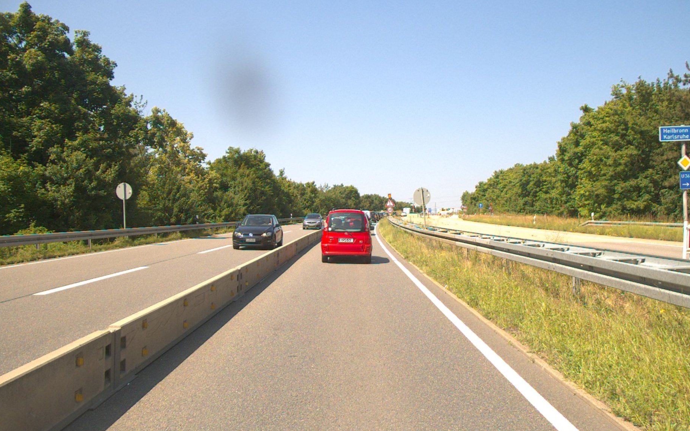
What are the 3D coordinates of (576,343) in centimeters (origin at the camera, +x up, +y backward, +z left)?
(-120, -593, -228)

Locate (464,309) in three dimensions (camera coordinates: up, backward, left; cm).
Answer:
(-148, -998, -197)

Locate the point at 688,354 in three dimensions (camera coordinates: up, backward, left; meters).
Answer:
(-1.08, -4.88, -2.79)

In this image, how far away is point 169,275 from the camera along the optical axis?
49.0ft

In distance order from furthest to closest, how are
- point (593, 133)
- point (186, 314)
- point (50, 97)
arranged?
point (593, 133) > point (50, 97) > point (186, 314)

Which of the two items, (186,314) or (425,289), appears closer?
(186,314)

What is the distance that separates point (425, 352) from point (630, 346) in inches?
88.6

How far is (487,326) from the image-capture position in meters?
8.37

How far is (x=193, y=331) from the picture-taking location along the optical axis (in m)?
7.75

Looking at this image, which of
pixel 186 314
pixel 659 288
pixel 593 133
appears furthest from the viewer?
pixel 593 133

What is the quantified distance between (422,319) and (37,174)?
28.3 m

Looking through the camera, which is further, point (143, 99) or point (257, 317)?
point (143, 99)

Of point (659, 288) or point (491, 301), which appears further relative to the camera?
point (491, 301)

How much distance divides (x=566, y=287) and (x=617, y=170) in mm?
40679

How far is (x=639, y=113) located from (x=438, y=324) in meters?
45.1

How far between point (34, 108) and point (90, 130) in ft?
10.4

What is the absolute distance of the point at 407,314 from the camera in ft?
31.0

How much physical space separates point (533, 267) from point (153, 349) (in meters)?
7.98

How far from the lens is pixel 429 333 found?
7.95m

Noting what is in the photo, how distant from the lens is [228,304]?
1006 cm

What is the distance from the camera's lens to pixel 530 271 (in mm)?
11296

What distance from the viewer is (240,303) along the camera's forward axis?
10440 millimetres

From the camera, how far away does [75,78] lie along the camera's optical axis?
35.5 metres
